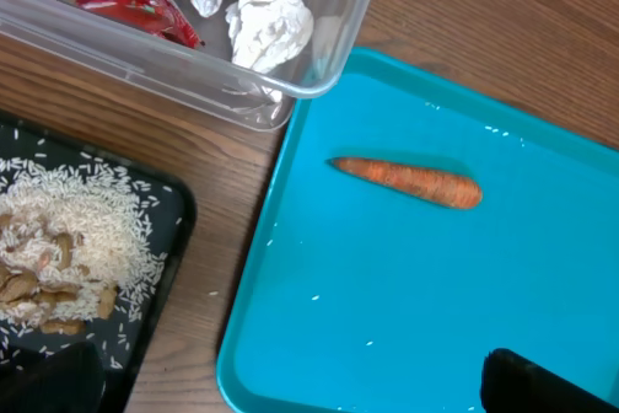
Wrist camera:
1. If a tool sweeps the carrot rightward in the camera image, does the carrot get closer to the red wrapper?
No
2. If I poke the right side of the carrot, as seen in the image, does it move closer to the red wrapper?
Yes
